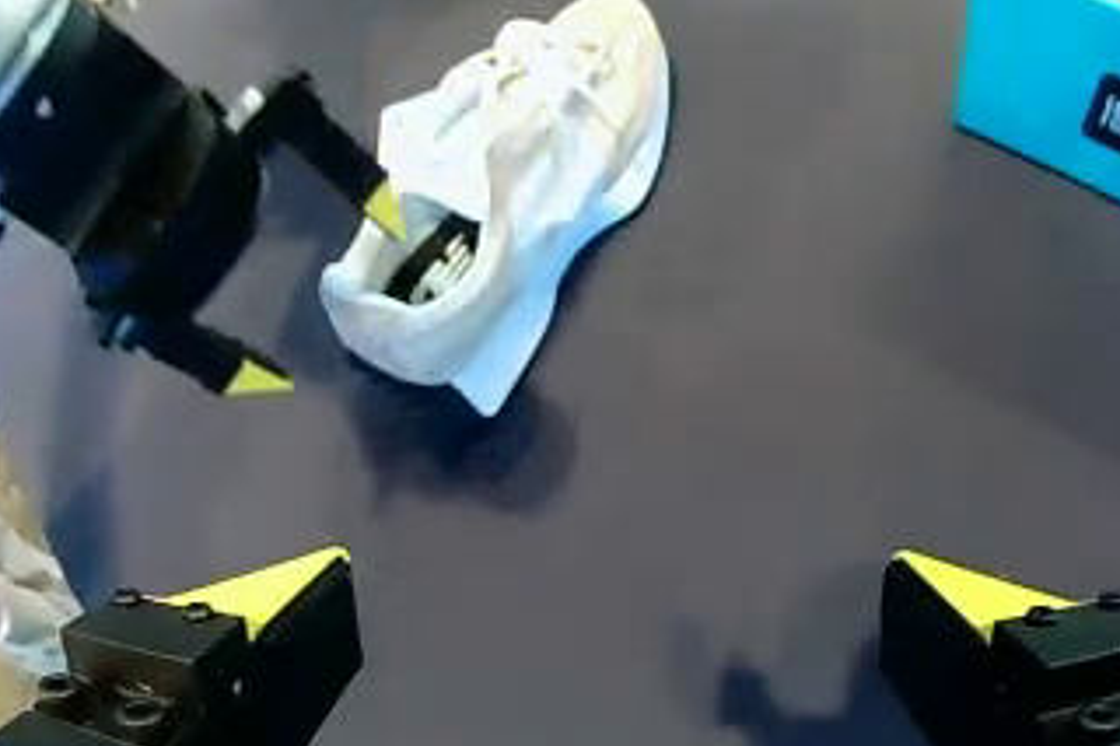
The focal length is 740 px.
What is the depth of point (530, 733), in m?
0.341
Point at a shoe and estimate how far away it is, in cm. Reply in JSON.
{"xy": [530, 152], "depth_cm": 37.0}
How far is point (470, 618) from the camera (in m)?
0.375
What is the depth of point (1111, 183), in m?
0.355
